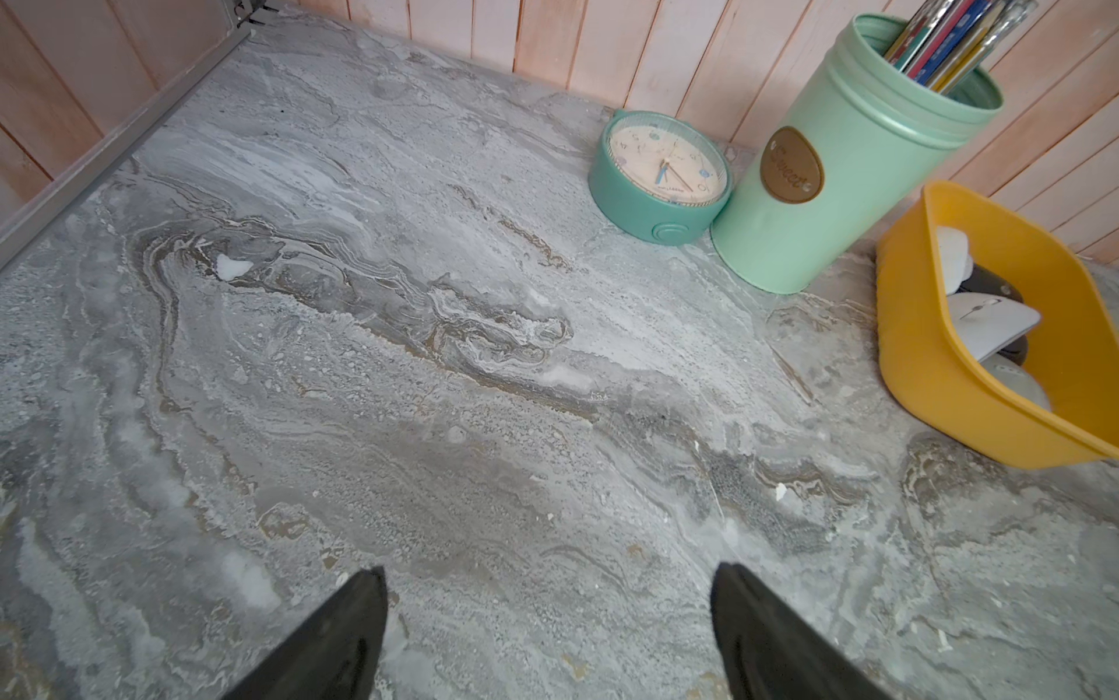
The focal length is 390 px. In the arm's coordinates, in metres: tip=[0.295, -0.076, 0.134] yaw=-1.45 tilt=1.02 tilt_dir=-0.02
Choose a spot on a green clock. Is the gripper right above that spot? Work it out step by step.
Green clock: pixel (658, 181)
Going straight down, the gripper lands at: (498, 593)
Gap right in the picture ≈ 0.112 m
Gap up in the picture ≈ 0.281 m
Picture right, in the arm's axes = (cos(yaw), sin(yaw)) = (cos(-1.45), sin(-1.45)) = (0.121, -0.993)
Picture up, in the arm's axes = (-sin(yaw), cos(yaw)) = (0.993, 0.121)
Move = gap right × picture right + gap up × picture up = 0.112 × (0.121, -0.993) + 0.281 × (0.993, 0.121) = (0.293, -0.077) m
New position = tip + move = (0.295, -0.076) + (0.293, -0.077) = (0.588, -0.153) m
Length of the move = √(0.293² + (-0.077)²) = 0.303 m
Lined up (within 0.02 m)? 0.303 ≥ 0.02, so no
